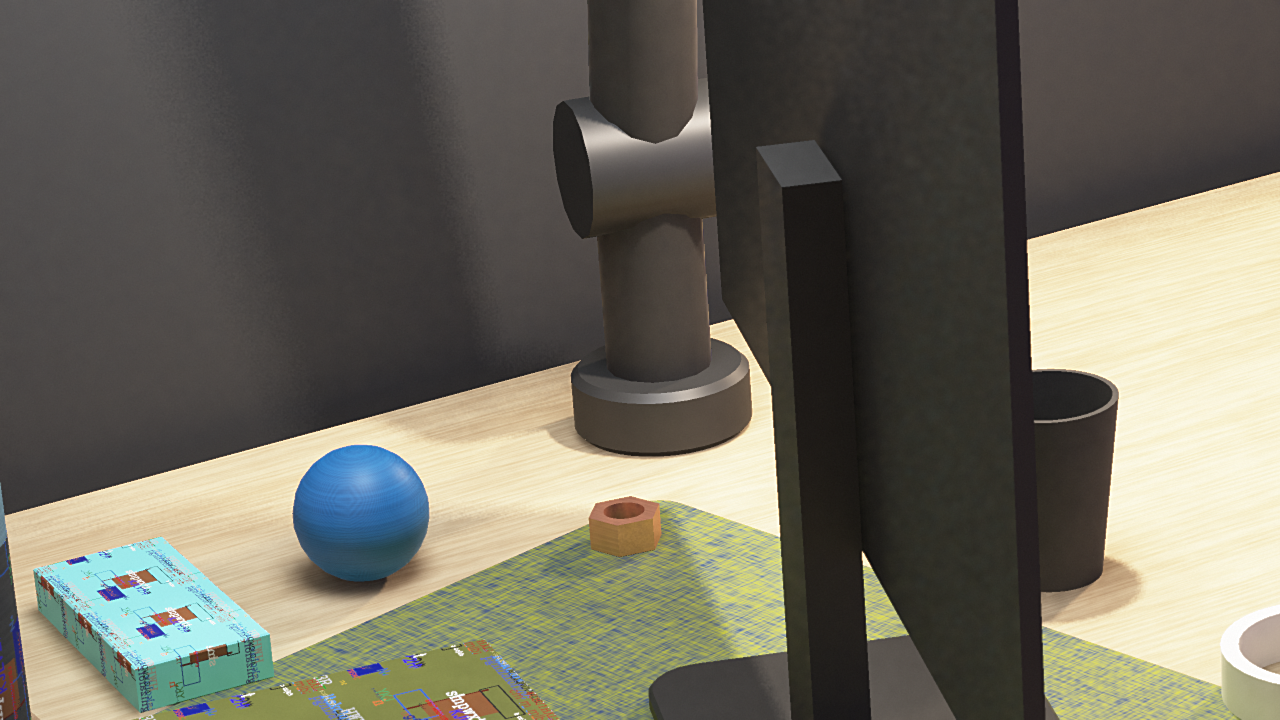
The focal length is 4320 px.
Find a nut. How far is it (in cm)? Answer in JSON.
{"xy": [625, 526], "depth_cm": 211.0}
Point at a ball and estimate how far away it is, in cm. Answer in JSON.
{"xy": [361, 512], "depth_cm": 207.0}
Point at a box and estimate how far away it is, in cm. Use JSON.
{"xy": [153, 624], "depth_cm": 202.0}
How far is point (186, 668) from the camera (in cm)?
198.8
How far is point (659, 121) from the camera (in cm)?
218.0
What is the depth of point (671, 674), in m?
1.96
